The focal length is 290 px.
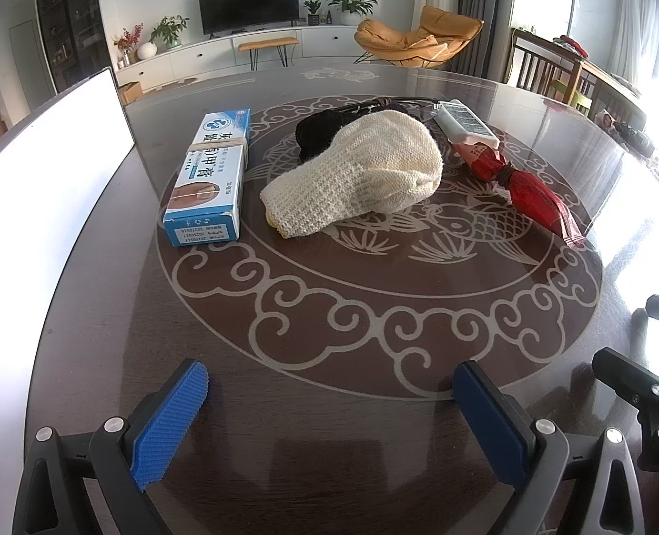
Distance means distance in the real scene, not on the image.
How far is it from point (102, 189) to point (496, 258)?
1.070 feet

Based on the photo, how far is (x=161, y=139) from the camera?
267 millimetres

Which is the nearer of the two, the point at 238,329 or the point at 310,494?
the point at 310,494

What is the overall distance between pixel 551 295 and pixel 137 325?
0.235 meters

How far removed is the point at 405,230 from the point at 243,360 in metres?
0.113

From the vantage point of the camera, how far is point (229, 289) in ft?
0.472

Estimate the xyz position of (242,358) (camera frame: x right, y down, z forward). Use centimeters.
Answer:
(-3.8, 4.0, 12.2)

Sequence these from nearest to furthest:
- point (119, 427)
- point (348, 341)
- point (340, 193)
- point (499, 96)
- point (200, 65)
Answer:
1. point (119, 427)
2. point (348, 341)
3. point (340, 193)
4. point (499, 96)
5. point (200, 65)

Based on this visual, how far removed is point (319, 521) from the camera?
7.9cm

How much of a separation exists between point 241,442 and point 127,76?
345.1 cm

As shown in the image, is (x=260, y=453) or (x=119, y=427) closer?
(x=119, y=427)

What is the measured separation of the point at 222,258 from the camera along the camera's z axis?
157 mm

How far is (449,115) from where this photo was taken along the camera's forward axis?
9.88 inches

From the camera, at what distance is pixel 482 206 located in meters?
0.183

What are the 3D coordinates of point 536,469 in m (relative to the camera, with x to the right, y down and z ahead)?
(0.050, 0.047, 0.044)

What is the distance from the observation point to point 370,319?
0.436 feet

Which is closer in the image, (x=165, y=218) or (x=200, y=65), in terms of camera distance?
(x=165, y=218)

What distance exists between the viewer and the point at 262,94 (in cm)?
33.1

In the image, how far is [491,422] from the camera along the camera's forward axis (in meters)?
0.073

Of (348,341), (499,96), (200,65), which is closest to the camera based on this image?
(348,341)

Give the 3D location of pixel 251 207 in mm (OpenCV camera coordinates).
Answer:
(-50, -39, 183)

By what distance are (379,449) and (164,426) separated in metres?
0.079

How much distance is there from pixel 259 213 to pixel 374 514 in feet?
0.561
